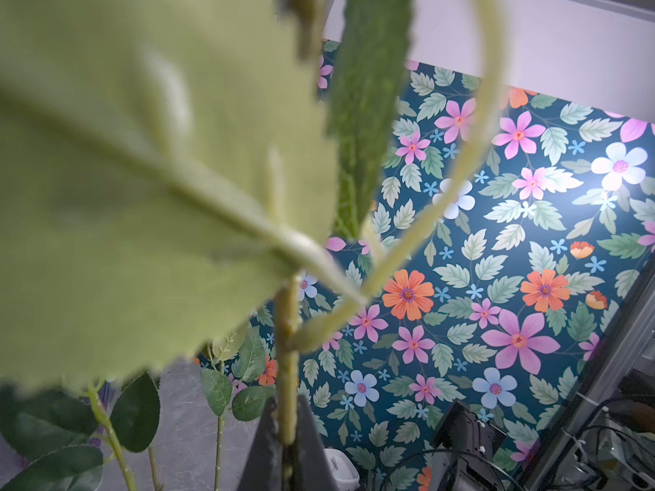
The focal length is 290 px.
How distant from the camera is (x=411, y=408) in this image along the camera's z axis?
0.75 m

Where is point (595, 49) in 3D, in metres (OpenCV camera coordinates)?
(0.618, -0.430, 0.770)

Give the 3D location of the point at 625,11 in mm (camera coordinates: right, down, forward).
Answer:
(667, -497, 759)

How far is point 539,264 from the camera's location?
2.279 ft

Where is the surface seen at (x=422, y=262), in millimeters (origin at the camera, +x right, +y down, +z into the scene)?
(226, 40, 739)

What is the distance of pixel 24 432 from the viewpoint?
0.12m

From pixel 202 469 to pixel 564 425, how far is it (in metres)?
0.76

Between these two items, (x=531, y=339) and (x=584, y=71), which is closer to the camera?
(x=531, y=339)

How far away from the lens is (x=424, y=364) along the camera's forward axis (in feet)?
2.43

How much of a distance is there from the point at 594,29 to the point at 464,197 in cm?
47.7

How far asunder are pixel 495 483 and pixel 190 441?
0.55 metres

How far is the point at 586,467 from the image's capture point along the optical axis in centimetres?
65.9

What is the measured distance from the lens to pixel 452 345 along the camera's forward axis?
72.9 cm

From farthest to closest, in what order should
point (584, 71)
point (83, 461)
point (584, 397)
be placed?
point (584, 71) → point (584, 397) → point (83, 461)

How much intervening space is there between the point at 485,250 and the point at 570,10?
0.58 m

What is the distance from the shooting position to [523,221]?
698 mm

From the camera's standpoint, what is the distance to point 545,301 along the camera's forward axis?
69.4cm

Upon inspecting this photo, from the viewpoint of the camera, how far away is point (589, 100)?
0.77 meters

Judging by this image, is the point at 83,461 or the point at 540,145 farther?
the point at 540,145

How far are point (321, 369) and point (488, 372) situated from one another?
0.40 meters

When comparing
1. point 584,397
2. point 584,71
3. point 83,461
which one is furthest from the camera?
point 584,71

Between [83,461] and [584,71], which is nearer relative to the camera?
[83,461]
